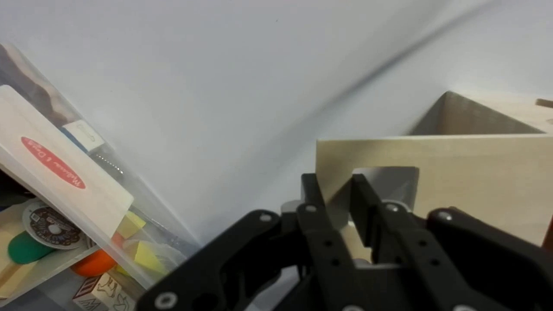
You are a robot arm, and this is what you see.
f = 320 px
[INFO] the surface at x=46, y=187 camera depth (cm): 21.0
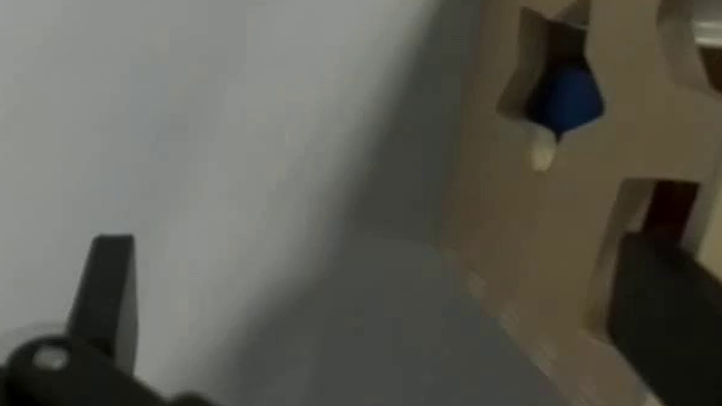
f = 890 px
[INFO] the surface at x=411, y=79 camera depth (cm): 27.2
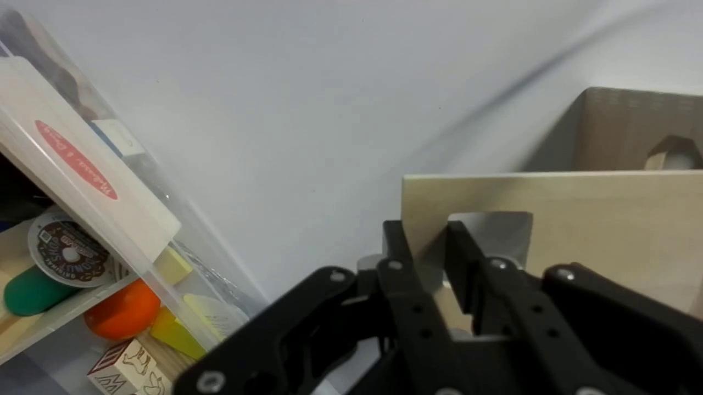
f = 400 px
[INFO] the thin wooden panel @ x=604, y=219 camera depth (cm): 16.0
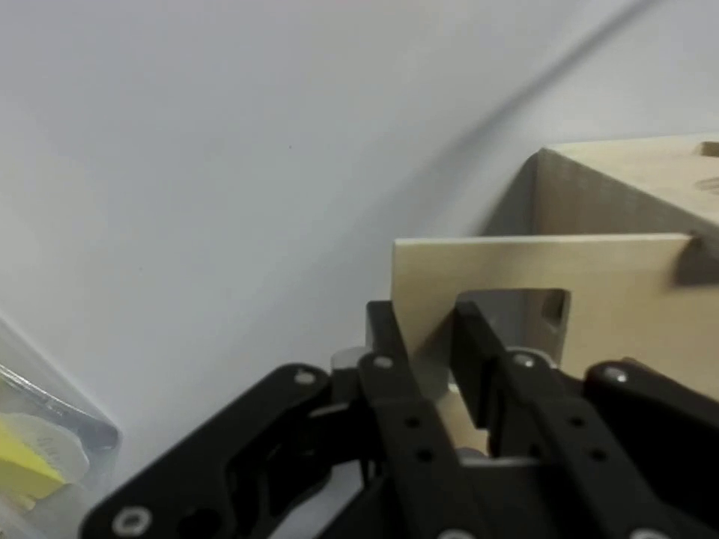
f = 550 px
[INFO] the surface at x=645, y=267 camera depth (cm): 16.0
